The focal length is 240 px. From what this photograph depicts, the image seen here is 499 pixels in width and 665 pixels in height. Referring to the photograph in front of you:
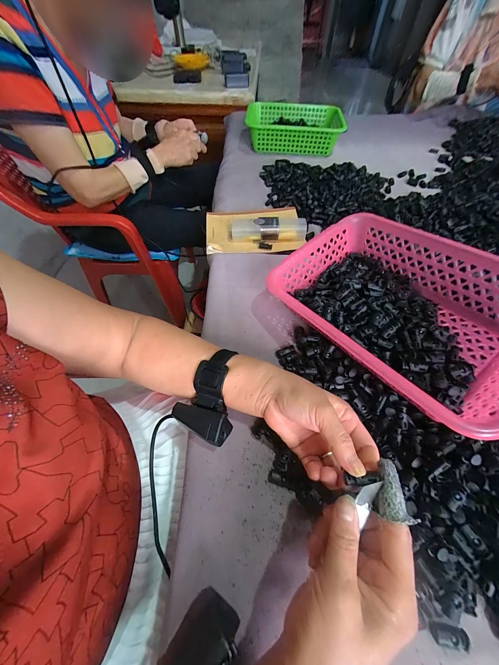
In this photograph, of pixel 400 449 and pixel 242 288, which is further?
pixel 242 288

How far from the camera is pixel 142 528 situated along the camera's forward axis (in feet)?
0.96

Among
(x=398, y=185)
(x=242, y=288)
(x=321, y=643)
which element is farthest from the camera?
(x=398, y=185)

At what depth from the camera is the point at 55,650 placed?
14.9cm

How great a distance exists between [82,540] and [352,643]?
0.19m

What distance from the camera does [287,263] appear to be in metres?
0.37

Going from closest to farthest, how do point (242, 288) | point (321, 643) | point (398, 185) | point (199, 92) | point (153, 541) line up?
point (321, 643)
point (153, 541)
point (242, 288)
point (398, 185)
point (199, 92)

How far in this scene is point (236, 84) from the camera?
4.342 ft

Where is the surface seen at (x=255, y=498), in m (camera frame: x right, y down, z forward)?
(0.007, 0.184, 0.269)

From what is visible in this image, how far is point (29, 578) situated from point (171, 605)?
144 mm

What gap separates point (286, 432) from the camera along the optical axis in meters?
0.26

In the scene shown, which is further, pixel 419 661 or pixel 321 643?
pixel 419 661

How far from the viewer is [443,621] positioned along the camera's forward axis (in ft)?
0.70

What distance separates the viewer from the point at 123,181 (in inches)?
23.94

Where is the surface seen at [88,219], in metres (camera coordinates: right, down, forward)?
(-0.394, -0.277, 0.593)

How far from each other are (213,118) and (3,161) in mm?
1115

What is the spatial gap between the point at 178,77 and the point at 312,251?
1.81 metres

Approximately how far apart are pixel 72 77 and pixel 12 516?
88.1 centimetres

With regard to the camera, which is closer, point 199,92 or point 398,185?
point 398,185

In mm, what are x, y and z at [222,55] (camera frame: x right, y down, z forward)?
(-158, -1652, 1447)

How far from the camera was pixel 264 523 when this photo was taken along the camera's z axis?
0.26m

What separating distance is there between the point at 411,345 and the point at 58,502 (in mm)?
382

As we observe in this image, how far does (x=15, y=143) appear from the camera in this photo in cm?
56.6
